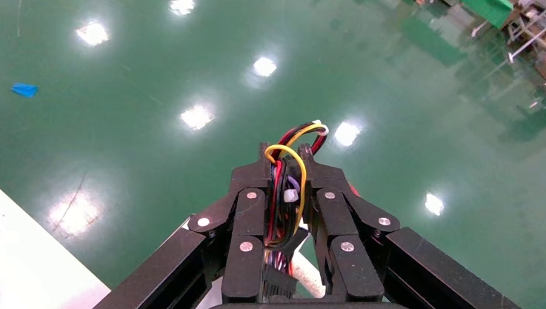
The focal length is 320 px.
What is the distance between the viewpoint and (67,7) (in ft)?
5.697

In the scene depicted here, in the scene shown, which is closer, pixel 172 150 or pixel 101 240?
pixel 101 240

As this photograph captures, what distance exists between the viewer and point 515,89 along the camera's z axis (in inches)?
196.05

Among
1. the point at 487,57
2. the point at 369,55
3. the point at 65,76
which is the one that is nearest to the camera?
the point at 65,76

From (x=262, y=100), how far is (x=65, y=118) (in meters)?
1.113

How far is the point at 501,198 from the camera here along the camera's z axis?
2881mm

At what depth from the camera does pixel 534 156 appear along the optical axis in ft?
12.500

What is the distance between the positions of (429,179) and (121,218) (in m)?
2.173

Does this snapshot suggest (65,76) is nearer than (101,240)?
No

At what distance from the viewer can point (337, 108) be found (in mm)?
2444

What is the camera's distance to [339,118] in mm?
2376

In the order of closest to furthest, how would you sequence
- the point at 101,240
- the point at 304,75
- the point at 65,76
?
the point at 101,240 → the point at 65,76 → the point at 304,75

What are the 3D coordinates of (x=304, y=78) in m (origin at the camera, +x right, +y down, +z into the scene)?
(0.233, -0.579, 2.453)

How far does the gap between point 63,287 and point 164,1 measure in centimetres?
215.1

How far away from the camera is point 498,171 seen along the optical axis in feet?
10.305

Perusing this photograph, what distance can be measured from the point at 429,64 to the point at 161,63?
326.1 centimetres

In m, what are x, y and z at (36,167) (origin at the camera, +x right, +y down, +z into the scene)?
(-0.923, 0.052, 1.222)

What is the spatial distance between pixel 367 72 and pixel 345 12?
3.211 ft

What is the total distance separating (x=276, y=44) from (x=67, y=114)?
1.632 meters

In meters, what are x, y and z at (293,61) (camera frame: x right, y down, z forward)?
(0.152, -0.726, 2.510)

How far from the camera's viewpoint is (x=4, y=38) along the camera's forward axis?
1.456m

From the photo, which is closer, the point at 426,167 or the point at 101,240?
the point at 101,240

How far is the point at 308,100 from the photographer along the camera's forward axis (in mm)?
2321
